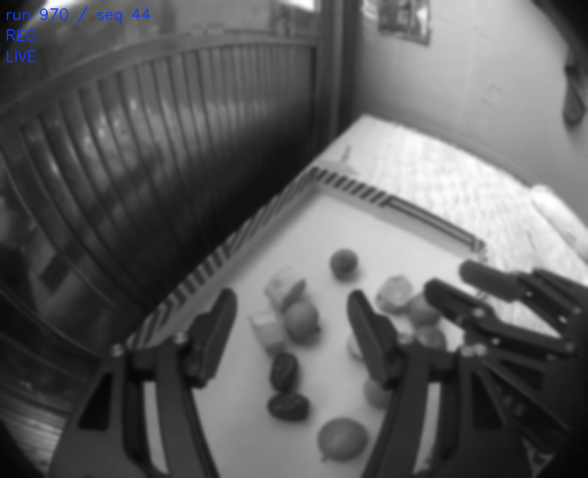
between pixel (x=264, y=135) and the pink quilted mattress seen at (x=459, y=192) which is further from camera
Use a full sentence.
In terms of distance to the camera, between pixel (x=264, y=135) and the pink quilted mattress seen at (x=459, y=192) the larger belongs to pixel (x=264, y=135).
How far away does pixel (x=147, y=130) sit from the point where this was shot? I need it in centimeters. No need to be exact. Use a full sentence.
Measured from the camera, pixel (x=147, y=130) is 19 centimeters away.
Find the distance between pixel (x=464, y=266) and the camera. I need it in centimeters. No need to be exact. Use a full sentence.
From where the picture was taken, pixel (x=464, y=266) is about 13 centimeters away.
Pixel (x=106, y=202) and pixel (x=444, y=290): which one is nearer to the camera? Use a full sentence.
Measured from the camera, the closer of pixel (x=106, y=202) and pixel (x=444, y=290) is pixel (x=444, y=290).
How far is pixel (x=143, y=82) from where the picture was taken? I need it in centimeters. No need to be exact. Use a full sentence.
The estimated depth of pixel (x=143, y=82) from the camera is 15 centimeters.
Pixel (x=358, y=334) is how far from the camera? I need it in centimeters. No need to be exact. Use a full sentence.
As far as I can tell, pixel (x=358, y=334) is 10 centimeters from the camera.
